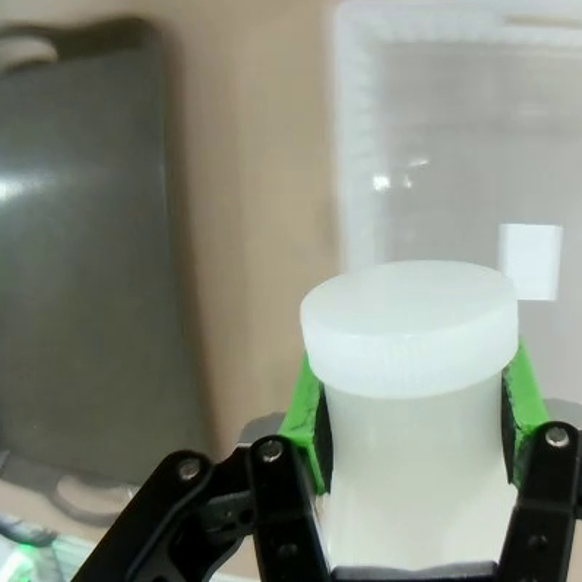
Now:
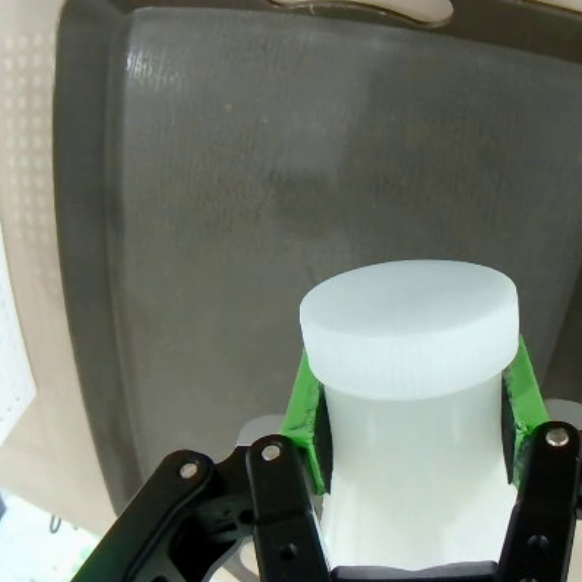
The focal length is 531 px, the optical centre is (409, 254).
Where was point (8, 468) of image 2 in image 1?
out of view
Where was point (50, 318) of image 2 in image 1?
out of view
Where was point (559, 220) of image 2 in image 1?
[143, 153]
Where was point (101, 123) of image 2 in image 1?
out of view
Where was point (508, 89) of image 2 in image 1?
[98, 80]
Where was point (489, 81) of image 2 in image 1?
[88, 78]
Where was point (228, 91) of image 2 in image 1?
out of view
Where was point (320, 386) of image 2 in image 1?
on the gripper
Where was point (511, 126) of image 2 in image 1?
[103, 101]
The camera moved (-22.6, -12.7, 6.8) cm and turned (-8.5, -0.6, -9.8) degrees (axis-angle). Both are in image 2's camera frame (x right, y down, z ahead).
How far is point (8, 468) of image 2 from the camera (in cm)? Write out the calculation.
Match in image 1: out of view, so can't triangulate
Depth ≈ 37.6 cm
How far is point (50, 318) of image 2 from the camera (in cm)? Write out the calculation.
Match in image 1: out of view, so can't triangulate
Depth ≈ 29.4 cm
